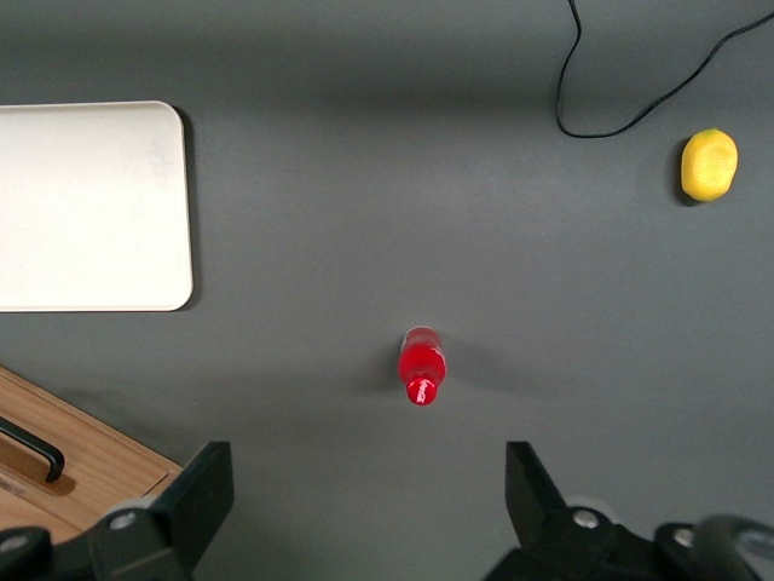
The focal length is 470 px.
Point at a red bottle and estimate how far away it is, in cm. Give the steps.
Position in the image: (420, 362)
Endpoints: (398, 366), (445, 366)
Size in the image = 445 - 398 = 47 px
Physical size: about 4.8 cm
Distance = focal length * physical size / size in the image = 470 * 4.8 / 47 = 48.0 cm
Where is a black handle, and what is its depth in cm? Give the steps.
Position in the image: (9, 429)
Endpoints: (11, 422), (61, 474)
Size in the image = sqrt((61 - 11)^2 + (474 - 422)^2) = 72 px
Physical size: about 8.3 cm
Distance = focal length * physical size / size in the image = 470 * 8.3 / 72 = 54.2 cm
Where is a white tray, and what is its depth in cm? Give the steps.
Position in the image: (94, 196)
Endpoints: (96, 104), (96, 310)
Size in the image = 310 - 104 = 206 px
Physical size: about 26.9 cm
Distance = focal length * physical size / size in the image = 470 * 26.9 / 206 = 61.4 cm
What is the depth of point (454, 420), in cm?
62.0
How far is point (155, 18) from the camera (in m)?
0.58
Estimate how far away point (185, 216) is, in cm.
60.6
